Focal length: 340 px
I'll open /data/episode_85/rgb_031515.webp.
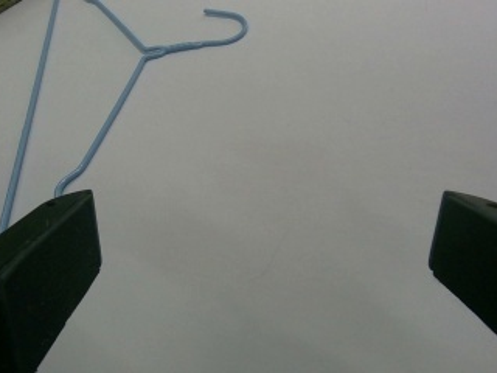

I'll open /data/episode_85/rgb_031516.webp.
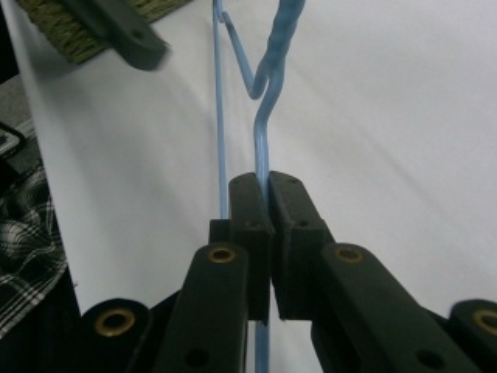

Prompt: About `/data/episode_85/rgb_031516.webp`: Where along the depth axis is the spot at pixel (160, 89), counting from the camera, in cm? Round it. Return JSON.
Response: {"answer_cm": 28}

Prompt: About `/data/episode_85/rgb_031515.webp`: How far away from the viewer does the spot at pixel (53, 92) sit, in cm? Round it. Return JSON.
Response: {"answer_cm": 29}

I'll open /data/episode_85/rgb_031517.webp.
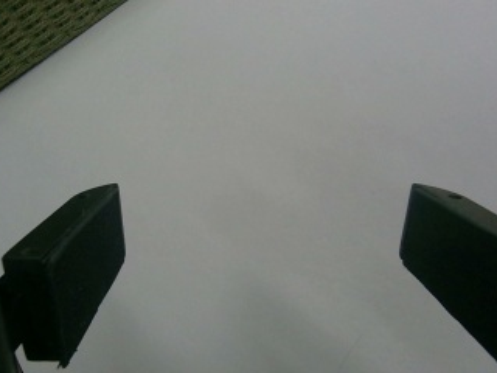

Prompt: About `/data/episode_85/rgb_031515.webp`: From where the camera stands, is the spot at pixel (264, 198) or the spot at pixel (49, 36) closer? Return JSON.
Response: {"answer": "spot at pixel (264, 198)"}

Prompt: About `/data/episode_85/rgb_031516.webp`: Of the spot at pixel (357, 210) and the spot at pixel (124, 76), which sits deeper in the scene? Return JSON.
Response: {"answer": "spot at pixel (124, 76)"}

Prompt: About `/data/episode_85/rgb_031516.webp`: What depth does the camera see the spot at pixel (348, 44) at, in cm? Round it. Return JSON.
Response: {"answer_cm": 27}

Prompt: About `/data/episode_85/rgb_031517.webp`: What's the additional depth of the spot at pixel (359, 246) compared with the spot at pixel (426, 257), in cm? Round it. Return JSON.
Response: {"answer_cm": 11}

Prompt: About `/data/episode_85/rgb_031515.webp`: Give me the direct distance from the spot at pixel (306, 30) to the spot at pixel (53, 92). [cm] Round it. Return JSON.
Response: {"answer_cm": 23}

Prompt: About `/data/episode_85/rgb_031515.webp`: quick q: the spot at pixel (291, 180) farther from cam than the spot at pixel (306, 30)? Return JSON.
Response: {"answer": false}

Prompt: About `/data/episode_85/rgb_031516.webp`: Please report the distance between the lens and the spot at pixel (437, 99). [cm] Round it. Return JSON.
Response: {"answer_cm": 23}

